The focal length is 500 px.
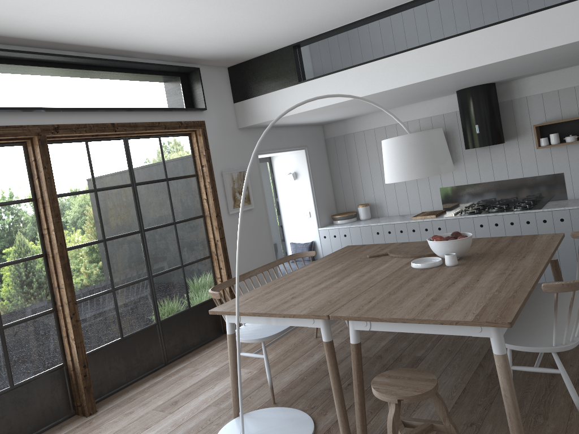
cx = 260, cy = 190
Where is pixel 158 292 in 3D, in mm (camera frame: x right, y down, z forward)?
(-949, 953, 4658)

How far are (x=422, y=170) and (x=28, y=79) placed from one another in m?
3.01

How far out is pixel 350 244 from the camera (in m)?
6.46

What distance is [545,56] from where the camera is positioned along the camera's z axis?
4153 millimetres

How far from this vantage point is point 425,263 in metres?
3.63

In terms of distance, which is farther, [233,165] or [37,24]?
[233,165]

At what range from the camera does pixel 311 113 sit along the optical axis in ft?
17.6

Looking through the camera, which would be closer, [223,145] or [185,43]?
[185,43]

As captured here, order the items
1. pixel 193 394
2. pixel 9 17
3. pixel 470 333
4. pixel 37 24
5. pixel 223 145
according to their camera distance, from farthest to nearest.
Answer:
1. pixel 223 145
2. pixel 193 394
3. pixel 37 24
4. pixel 9 17
5. pixel 470 333

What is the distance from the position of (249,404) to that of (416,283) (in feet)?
4.80

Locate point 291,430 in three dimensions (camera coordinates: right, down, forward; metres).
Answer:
(0.19, 1.47, 3.06)

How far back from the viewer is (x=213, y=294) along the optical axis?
363 centimetres

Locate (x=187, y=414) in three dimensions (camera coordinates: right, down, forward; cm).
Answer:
(-52, 160, 355)

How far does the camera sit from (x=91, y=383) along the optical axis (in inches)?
158

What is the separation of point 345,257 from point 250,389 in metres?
1.37

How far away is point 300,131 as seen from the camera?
262 inches

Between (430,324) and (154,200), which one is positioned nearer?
(430,324)

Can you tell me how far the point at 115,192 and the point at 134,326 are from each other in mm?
1188

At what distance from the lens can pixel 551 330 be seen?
9.11 feet

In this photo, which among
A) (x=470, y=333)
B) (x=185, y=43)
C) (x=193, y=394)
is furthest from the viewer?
(x=185, y=43)

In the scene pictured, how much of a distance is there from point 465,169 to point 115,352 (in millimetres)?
4427

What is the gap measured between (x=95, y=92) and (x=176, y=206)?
4.35ft

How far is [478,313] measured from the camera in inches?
94.4
